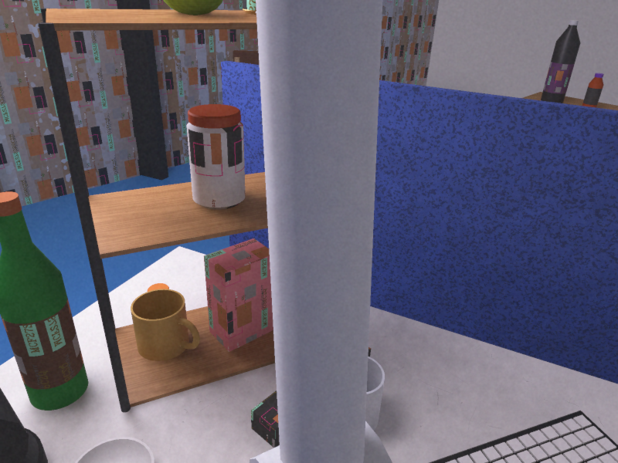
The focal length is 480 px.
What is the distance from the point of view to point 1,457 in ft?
1.591

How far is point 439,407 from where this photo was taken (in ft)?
2.225

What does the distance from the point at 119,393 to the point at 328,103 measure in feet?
1.847

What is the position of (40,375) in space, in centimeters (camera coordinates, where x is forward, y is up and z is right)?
(61.7, -18.7, -34.8)

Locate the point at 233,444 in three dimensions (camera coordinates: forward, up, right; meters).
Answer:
(0.612, -0.274, -0.097)

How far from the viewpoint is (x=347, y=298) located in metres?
0.260

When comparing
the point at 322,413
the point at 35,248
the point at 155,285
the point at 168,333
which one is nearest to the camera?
the point at 322,413

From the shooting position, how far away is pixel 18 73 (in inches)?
95.07

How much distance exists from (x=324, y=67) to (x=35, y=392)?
2.066ft

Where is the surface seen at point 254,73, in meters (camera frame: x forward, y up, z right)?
(1.015, 0.337, -0.116)

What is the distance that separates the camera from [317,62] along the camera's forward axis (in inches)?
8.23

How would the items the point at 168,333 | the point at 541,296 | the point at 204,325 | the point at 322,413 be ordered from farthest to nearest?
the point at 541,296, the point at 204,325, the point at 168,333, the point at 322,413

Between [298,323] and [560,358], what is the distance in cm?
90.6

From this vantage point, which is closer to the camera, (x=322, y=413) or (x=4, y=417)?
(x=322, y=413)

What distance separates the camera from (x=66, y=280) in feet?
6.720

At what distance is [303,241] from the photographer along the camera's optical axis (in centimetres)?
24.5

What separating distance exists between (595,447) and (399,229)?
52.5cm

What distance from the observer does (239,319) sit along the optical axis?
2.412ft

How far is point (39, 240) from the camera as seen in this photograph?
2.336 m

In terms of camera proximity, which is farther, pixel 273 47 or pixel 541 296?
pixel 541 296

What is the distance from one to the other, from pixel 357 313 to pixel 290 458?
0.391 feet

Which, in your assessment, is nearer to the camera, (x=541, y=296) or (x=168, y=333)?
(x=168, y=333)

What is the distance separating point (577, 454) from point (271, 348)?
1.443 ft
